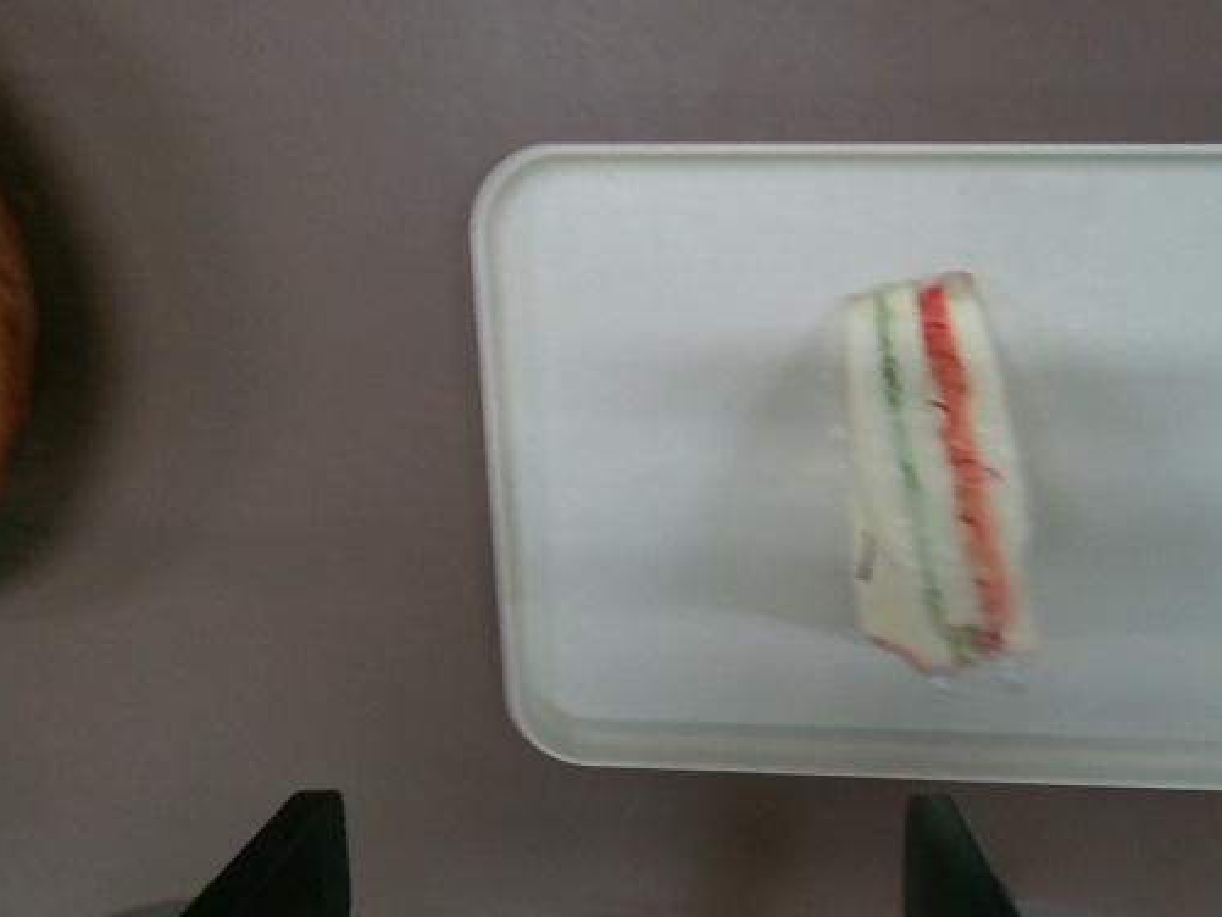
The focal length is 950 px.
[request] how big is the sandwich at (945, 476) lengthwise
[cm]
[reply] 14.7
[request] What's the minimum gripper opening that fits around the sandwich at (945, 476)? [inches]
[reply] 2.4
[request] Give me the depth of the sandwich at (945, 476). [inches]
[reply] 13.3
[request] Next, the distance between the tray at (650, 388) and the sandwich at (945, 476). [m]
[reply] 0.121
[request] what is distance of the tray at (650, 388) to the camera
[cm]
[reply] 38.0
